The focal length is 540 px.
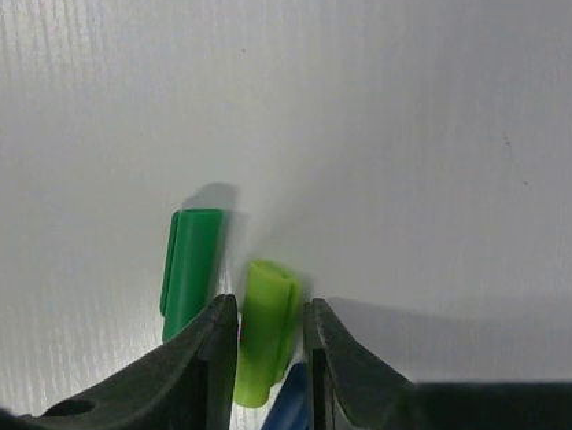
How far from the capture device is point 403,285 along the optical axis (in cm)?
14.3

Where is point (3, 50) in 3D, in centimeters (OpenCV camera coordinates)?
(-7.8, -4.5, 15.0)

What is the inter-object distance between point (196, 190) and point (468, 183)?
7.1 cm

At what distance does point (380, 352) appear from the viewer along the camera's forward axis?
14.8 centimetres

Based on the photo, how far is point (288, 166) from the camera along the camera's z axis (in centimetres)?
14.3

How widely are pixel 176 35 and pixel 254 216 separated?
0.167 ft

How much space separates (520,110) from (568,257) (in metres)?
0.039

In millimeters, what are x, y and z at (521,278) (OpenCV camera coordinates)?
(61, 16, 137)

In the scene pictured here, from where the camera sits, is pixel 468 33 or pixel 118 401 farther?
pixel 468 33

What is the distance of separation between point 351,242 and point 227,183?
37mm

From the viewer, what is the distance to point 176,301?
147mm

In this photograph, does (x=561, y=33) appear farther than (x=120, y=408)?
Yes

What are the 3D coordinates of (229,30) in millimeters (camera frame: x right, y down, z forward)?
(-14, -46, 138)

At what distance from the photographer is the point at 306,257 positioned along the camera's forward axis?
0.481 feet

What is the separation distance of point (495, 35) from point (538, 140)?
2.7 cm

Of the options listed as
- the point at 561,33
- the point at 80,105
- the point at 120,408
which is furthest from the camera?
the point at 80,105

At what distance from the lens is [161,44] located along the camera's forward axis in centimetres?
14.2

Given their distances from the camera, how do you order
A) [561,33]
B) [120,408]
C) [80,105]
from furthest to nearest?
1. [80,105]
2. [561,33]
3. [120,408]

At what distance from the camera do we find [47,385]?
17.0cm

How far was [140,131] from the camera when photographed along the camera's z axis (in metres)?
0.148

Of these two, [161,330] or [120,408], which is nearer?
[120,408]

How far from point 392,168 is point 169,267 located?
0.217 ft

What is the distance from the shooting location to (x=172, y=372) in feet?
0.292
